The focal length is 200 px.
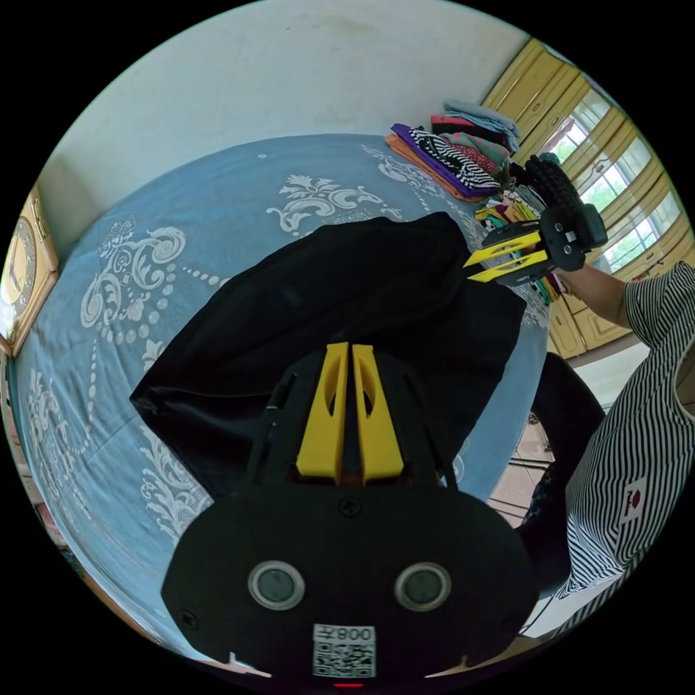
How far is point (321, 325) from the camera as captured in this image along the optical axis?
0.33 metres

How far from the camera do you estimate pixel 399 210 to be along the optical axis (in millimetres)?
521

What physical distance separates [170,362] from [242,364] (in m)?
0.12

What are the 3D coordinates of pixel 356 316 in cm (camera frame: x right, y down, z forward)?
(1.1, -6.5, 35.1)

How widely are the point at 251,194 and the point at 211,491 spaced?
0.64 metres

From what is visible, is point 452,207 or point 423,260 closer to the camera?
point 423,260

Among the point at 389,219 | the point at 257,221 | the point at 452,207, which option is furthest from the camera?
the point at 452,207

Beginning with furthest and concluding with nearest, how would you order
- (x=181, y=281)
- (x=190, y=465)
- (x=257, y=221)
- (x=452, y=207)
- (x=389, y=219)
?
1. (x=452, y=207)
2. (x=389, y=219)
3. (x=257, y=221)
4. (x=181, y=281)
5. (x=190, y=465)

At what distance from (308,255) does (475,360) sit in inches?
16.13

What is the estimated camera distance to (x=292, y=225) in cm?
39.8

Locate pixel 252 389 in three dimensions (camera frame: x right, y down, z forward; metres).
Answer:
(-0.140, 0.051, 0.269)

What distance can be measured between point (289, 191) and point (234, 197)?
0.480ft

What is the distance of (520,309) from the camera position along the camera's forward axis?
1.508 feet

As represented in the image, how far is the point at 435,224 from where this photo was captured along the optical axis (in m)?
0.48

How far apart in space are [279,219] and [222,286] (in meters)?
0.21

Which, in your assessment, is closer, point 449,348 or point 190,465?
point 190,465

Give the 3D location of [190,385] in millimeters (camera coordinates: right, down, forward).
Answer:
(-236, 46, 245)

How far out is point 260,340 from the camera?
294mm

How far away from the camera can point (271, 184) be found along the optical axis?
42.2cm

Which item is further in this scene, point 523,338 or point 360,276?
point 523,338

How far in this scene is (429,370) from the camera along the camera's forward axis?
0.36 metres

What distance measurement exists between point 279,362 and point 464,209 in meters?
0.94

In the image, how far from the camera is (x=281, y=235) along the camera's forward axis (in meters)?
0.38
